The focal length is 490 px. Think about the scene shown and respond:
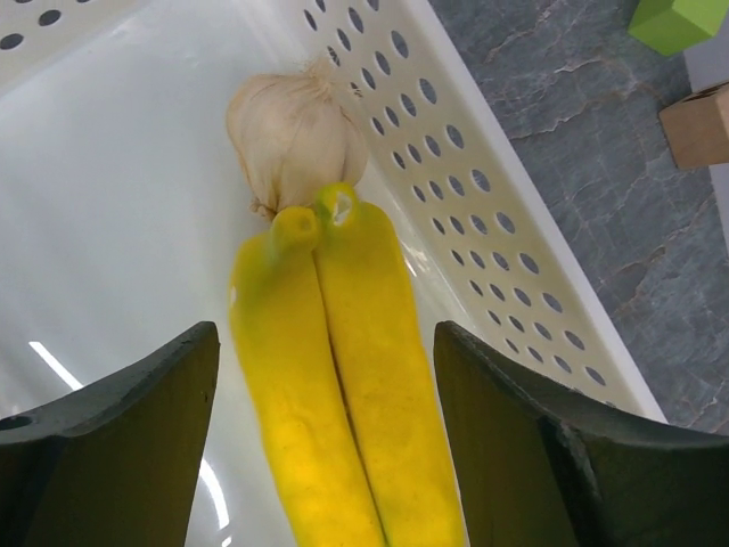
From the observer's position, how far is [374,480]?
0.576ft

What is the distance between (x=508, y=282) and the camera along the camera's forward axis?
0.564 feet

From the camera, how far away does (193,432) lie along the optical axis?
0.116m

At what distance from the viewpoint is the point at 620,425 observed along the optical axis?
7.5cm

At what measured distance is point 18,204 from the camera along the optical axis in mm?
175

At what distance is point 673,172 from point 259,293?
210 mm

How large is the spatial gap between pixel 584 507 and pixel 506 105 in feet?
0.631

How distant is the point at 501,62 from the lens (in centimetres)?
21.9

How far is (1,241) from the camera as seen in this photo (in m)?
0.174

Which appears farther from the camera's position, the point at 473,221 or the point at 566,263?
the point at 473,221

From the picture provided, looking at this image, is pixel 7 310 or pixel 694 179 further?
pixel 694 179

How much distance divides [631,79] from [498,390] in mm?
205

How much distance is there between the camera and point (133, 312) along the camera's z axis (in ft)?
0.618

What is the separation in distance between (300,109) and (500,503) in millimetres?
121

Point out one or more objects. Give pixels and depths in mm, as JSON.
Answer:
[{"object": "bananas", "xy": [341, 376], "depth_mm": 168}]

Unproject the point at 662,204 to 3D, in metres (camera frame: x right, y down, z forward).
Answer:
(0.143, -0.033, 0.246)

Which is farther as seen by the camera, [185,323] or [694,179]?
[694,179]

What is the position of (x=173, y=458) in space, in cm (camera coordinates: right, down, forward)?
(-4.1, 4.0, 10.2)
